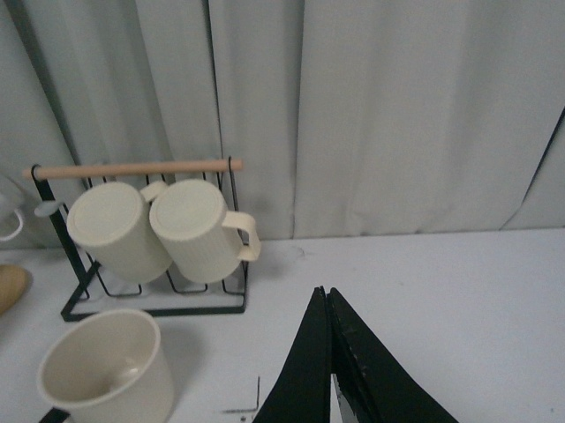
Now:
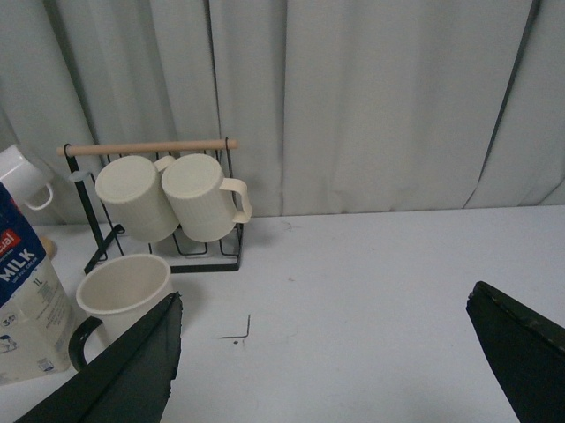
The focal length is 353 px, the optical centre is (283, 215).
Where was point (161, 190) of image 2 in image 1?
[149, 228]
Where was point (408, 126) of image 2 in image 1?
[446, 139]
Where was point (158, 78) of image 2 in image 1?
[146, 84]
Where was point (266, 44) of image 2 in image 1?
[278, 41]
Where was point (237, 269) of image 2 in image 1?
[242, 311]
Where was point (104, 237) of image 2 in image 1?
[86, 270]
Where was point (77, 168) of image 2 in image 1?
[49, 194]
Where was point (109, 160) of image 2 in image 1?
[90, 183]
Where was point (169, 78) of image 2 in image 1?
[158, 84]
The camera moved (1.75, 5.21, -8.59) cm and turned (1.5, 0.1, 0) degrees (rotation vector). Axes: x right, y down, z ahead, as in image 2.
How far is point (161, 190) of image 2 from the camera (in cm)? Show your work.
Same point in image 1: (149, 228)
Lens distortion: small
Without the rotation = (149, 228) rotated by (-1.5, -0.1, 0) degrees = (148, 237)
Disparity in y = 237 - 190 = 47 px
Pixels from centre = 237 - 215 = 22 px
Depth = (focal length × move down - pixels from centre × move ahead) / disparity = (353 × 5.21 - 22 × (-8.59)) / 47 = (1839.13 - (-188.98)) / 47 = 2028.11 / 47 = 43.2 cm
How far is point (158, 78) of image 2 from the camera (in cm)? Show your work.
Same point in image 1: (146, 84)
Lens distortion: small
Without the rotation = (146, 84) rotated by (-1.5, -0.1, 0) degrees = (147, 94)
Disparity in y = 94 - 78 = 16 px
Pixels from centre = 94 - 215 = -121 px
Depth = (focal length × move down - pixels from centre × move ahead) / disparity = (353 × 5.21 - (-121) × (-8.59)) / 16 = (1839.13 - 1039.39) / 16 = 799.74 / 16 = 50.0 cm
